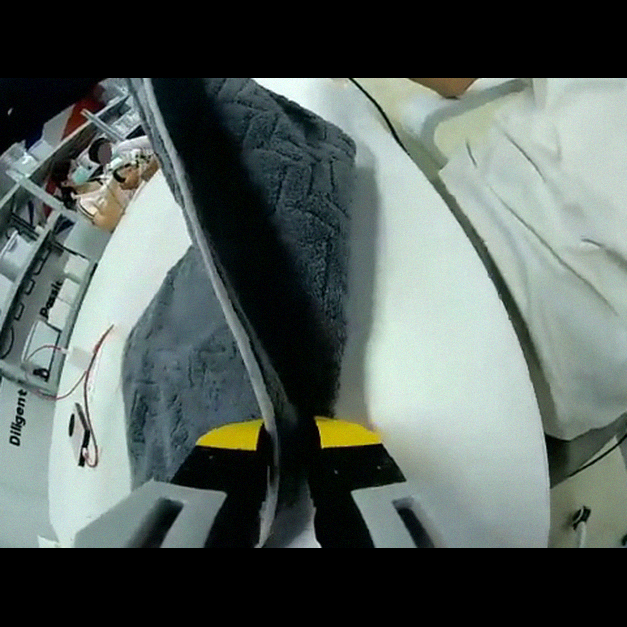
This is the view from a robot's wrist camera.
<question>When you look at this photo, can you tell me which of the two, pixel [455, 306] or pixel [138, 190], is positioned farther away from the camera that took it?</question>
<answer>Pixel [138, 190].</answer>
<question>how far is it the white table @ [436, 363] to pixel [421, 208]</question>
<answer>Approximately 9.4 cm.</answer>
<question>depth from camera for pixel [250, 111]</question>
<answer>Approximately 12.4 cm.</answer>
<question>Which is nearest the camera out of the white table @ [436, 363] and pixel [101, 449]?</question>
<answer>The white table @ [436, 363].</answer>
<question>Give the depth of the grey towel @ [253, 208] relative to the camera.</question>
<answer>Approximately 12.2 cm.</answer>
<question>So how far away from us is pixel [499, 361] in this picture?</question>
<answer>Approximately 10.0 cm.</answer>
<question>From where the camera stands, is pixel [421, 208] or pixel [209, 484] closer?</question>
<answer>Pixel [209, 484].</answer>
